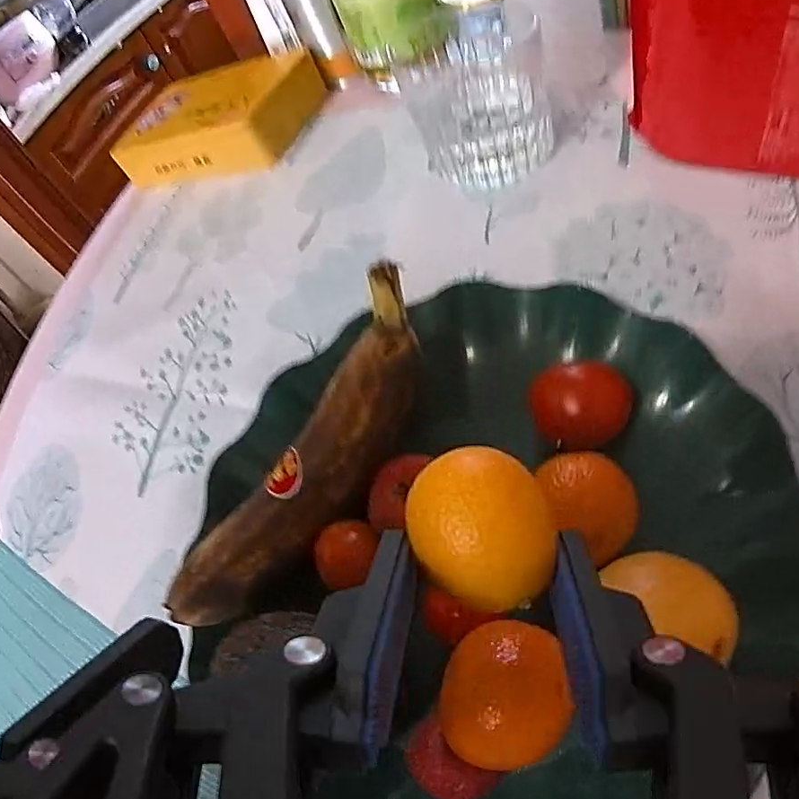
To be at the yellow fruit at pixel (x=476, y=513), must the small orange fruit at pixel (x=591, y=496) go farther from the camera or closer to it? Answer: closer
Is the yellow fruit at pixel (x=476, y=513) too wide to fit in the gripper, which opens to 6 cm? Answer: no
